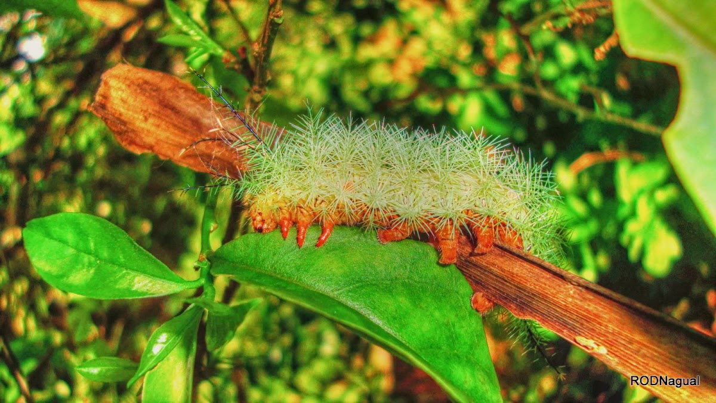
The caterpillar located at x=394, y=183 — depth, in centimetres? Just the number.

10.6

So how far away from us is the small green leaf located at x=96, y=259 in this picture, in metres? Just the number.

0.084

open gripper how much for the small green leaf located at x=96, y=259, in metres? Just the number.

0.012

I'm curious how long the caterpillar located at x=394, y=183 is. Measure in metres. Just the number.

0.065

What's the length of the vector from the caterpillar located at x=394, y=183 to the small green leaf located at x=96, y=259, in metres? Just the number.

0.053

